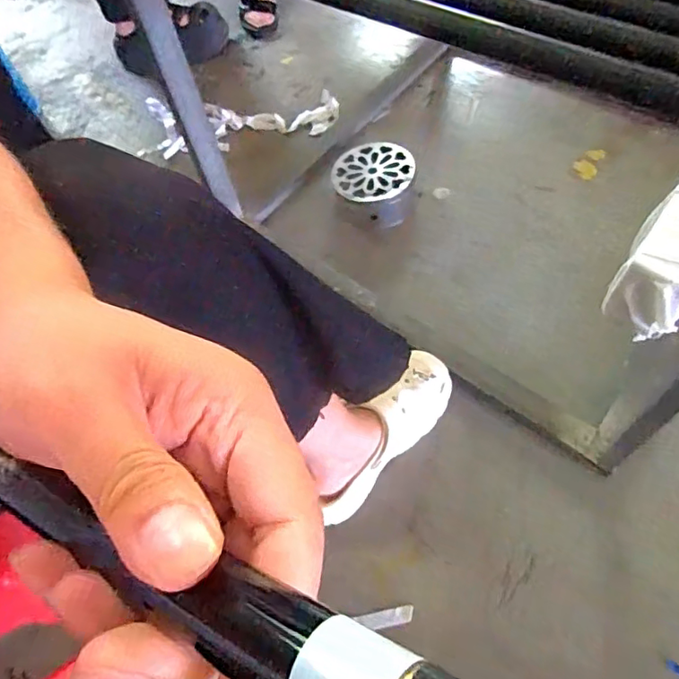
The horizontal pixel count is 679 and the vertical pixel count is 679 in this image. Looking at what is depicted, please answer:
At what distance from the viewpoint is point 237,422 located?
0.137 metres

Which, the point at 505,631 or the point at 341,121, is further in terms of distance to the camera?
the point at 341,121

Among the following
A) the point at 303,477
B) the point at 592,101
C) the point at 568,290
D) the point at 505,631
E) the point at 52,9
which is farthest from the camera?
the point at 52,9

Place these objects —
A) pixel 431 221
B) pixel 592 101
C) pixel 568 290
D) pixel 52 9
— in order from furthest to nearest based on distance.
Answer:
pixel 52 9
pixel 592 101
pixel 431 221
pixel 568 290

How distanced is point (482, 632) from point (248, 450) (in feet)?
1.902

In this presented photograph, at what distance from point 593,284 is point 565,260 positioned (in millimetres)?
56

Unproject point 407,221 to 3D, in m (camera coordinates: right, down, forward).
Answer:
(0.111, -0.191, 0.876)

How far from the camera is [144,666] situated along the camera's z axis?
11.0cm

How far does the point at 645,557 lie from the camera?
60.7 cm

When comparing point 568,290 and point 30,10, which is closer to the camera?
point 568,290

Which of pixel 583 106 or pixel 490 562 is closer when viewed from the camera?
pixel 490 562

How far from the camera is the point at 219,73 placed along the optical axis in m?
1.105

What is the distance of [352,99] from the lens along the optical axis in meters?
1.058

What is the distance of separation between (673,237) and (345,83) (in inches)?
39.26

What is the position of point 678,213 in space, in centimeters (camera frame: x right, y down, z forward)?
(12.7, -4.7, 20.2)

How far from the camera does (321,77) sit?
107.8 cm

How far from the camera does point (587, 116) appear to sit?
975 millimetres

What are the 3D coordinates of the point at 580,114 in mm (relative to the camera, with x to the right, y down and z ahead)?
(437, -407, 979)

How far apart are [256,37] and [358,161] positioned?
1.568ft

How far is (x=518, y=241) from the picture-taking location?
83.9cm

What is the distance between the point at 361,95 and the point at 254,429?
41.12 inches

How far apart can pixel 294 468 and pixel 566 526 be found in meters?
0.596

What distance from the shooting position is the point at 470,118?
1005 millimetres
